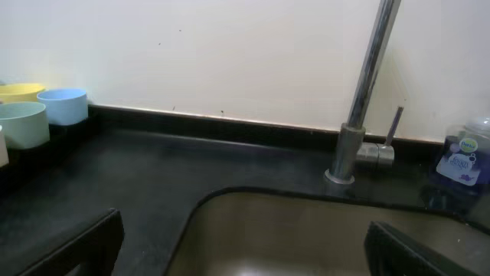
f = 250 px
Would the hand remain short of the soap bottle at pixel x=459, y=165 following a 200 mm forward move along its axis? Yes
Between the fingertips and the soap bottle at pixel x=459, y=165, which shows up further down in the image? The fingertips are further down in the image.
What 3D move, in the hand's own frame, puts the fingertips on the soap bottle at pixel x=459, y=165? Go 33.4 cm right, 14.4 cm down and 26.1 cm forward.
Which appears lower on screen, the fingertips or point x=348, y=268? Point x=348, y=268 is lower in the shot.
